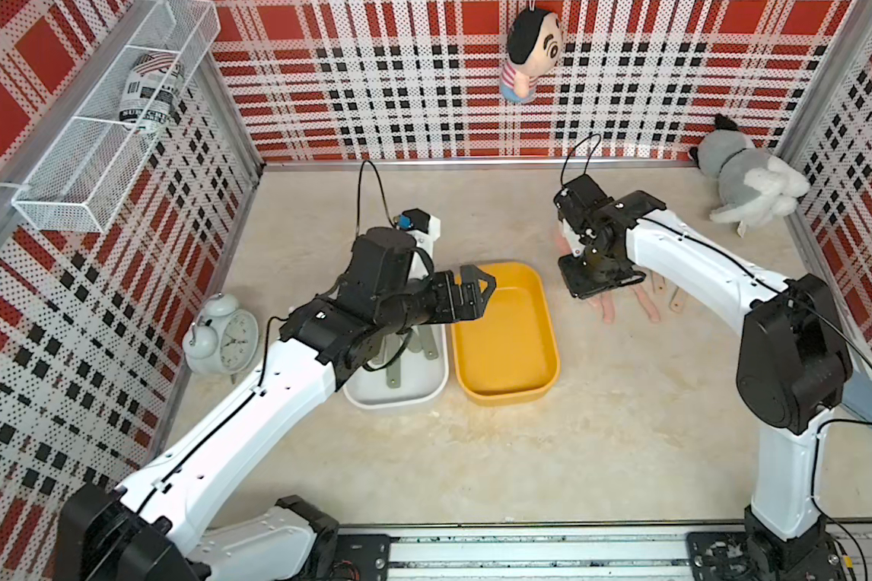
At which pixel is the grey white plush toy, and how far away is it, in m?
(756, 187), 1.039 m
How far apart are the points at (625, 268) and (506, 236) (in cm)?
34.6
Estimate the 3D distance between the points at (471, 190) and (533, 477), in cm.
58.5
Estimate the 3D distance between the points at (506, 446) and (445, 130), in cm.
67.7
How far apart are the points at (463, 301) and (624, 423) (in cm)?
37.6
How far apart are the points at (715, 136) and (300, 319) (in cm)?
94.9
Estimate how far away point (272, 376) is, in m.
0.503
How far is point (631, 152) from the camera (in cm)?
128.2
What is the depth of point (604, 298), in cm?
102.2
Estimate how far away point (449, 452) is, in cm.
85.6
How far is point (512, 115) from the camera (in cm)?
120.9
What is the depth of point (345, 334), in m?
0.544
